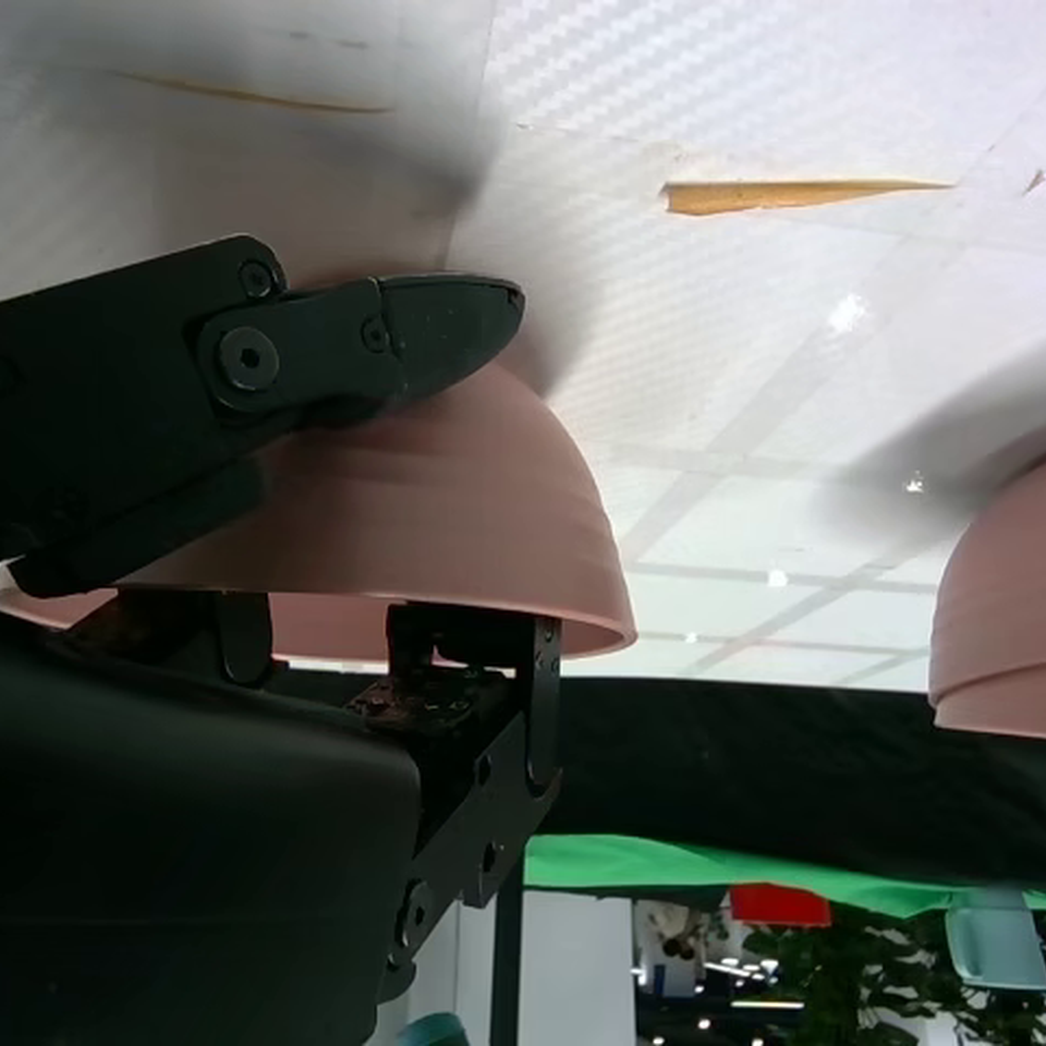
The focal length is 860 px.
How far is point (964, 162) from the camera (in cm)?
13.2
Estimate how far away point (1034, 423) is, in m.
0.210
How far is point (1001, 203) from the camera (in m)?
0.140
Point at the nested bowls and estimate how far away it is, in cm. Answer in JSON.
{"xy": [1040, 613], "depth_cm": 19.2}
